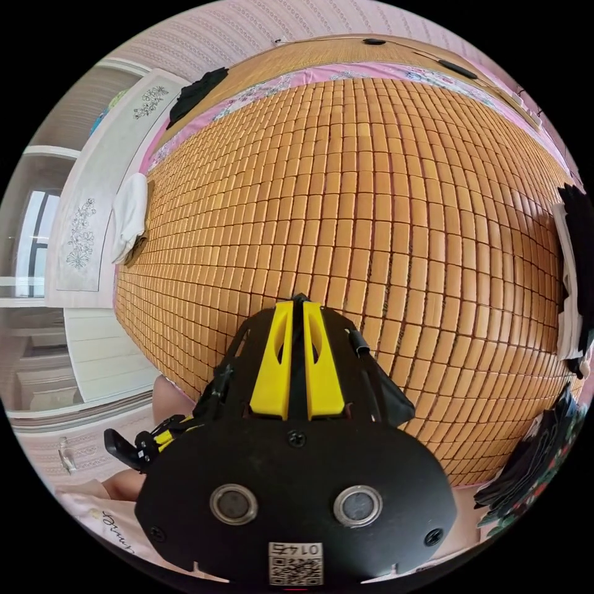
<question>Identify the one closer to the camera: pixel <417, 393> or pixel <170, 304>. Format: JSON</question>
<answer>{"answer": "pixel <417, 393>"}</answer>
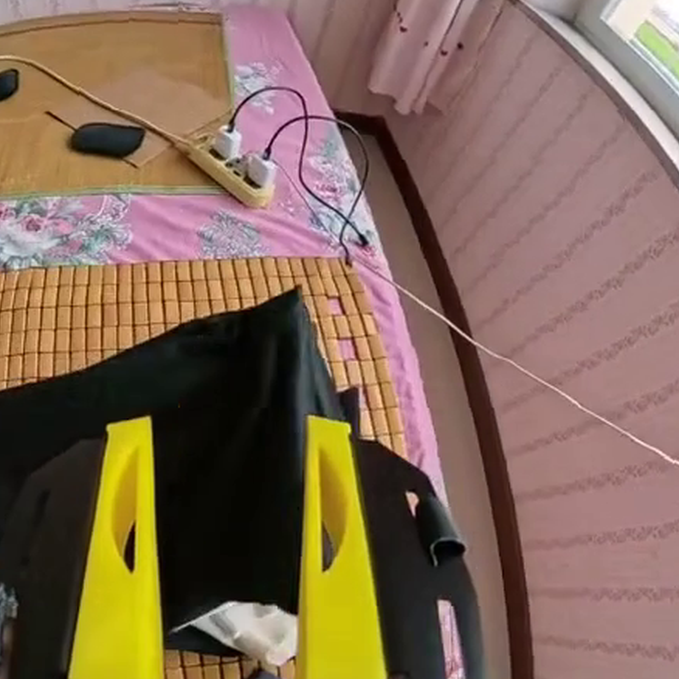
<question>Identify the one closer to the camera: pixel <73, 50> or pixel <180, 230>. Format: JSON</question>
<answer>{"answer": "pixel <180, 230>"}</answer>
